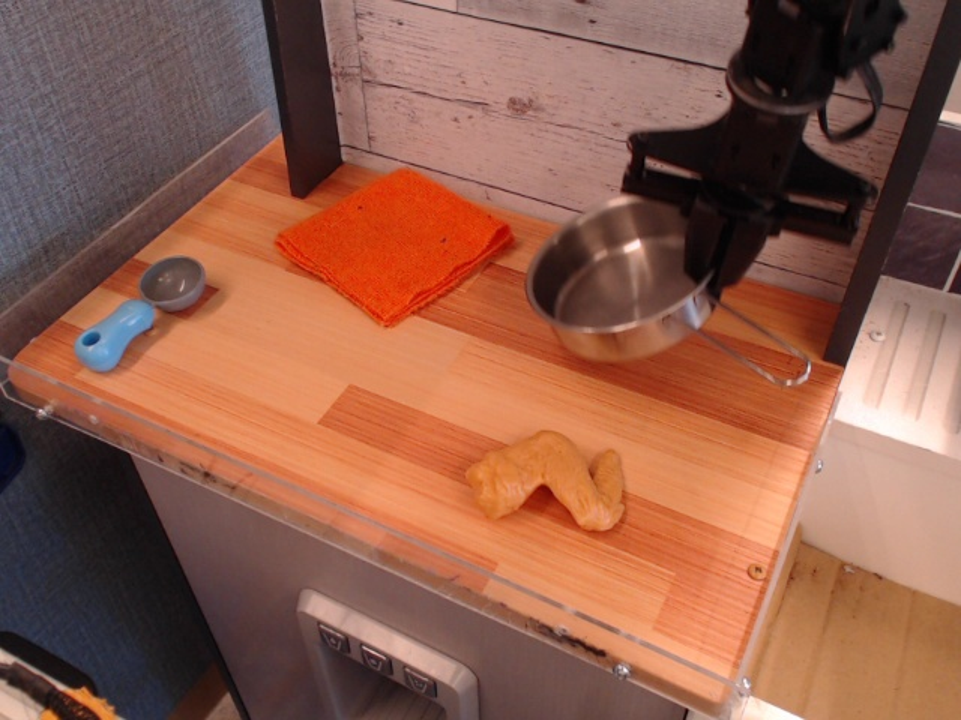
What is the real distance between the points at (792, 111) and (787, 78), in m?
0.01
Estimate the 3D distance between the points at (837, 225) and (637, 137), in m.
0.09
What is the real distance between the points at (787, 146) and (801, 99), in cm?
2.3
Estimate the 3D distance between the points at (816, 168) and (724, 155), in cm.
4.3
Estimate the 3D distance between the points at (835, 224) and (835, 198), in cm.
1.7
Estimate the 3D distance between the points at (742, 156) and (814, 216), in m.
0.05
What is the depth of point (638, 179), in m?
0.40
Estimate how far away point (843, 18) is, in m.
0.30
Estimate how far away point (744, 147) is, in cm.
36.4
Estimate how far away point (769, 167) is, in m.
0.37
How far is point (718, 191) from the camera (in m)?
0.40
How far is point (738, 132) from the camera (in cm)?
35.9
